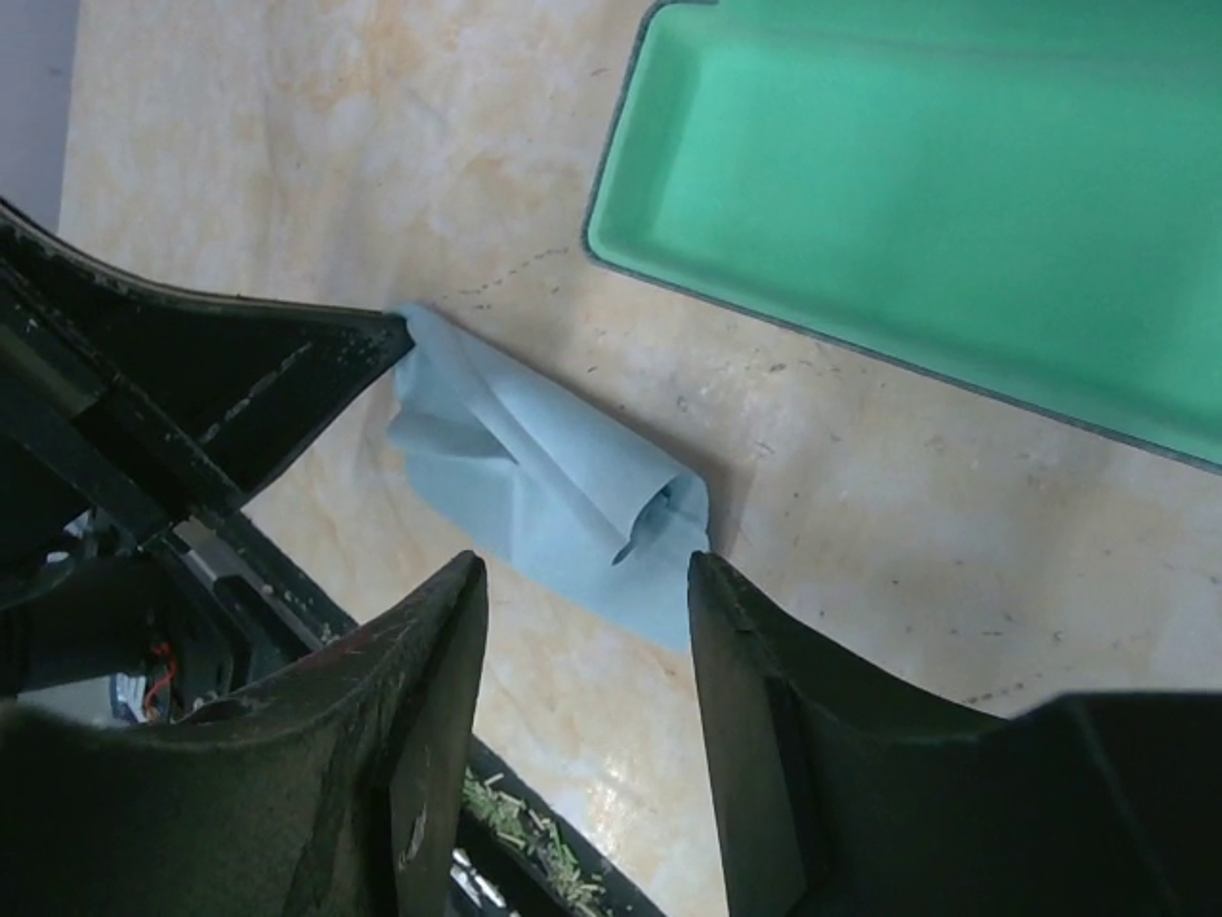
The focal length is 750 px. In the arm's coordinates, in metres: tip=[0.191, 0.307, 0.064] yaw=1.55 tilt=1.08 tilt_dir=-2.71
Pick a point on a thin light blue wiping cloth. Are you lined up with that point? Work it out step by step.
Thin light blue wiping cloth: pixel (558, 491)
Spot straight below the gripper: (727, 551)
Error right in the picture: about -0.046 m
Error up in the picture: about 0.015 m
Picture right, in the arm's axes = (cos(yaw), sin(yaw)) = (cos(1.55), sin(1.55)) = (0.021, 1.000)
Picture up, in the arm's axes = (-sin(yaw), cos(yaw)) = (-1.000, 0.021)
Move = error right * picture right + error up * picture up = -0.046 * (0.021, 1.000) + 0.015 * (-1.000, 0.021) = (-0.016, -0.046) m
Goal = tip + move = (0.191, 0.307) + (-0.016, -0.046) = (0.175, 0.261) m
Distance to move = sqrt((-0.016)^2 + (-0.046)^2) = 0.049 m
Lined up (within 0.02 m)? 0.049 >= 0.02, so no
